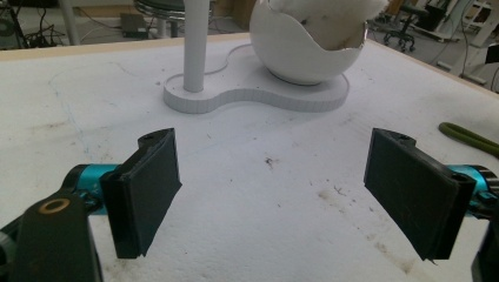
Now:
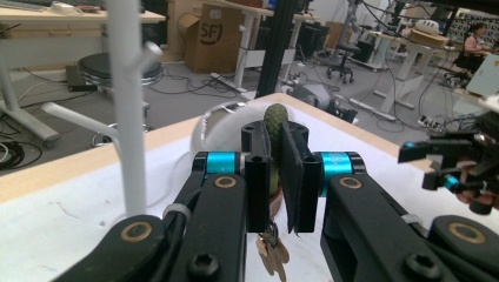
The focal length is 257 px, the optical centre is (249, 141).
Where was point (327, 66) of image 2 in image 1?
[385, 32]
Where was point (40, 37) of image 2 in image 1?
out of view
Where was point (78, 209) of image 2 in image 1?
[135, 70]
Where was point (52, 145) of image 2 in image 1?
hidden
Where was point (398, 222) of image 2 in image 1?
on the gripper
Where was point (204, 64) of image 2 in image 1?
hidden
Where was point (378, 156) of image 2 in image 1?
[454, 86]
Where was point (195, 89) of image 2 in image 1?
hidden
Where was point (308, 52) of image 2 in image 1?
hidden
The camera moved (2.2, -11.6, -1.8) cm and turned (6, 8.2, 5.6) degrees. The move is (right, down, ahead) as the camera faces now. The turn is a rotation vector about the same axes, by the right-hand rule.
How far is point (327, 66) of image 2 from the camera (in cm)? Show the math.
In image 1: (385, 32)
Lens distortion: small
Corrected for the turn = (385, 32) rotated by (-6, -8.2, -5.6) degrees = (328, 58)
Disparity in y = 58 - 66 = -8 px, too small to triangulate
Estimated depth ≈ 368.8 cm
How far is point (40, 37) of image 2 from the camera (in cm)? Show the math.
In image 1: out of view, so can't triangulate
Estimated depth ≈ 137.8 cm
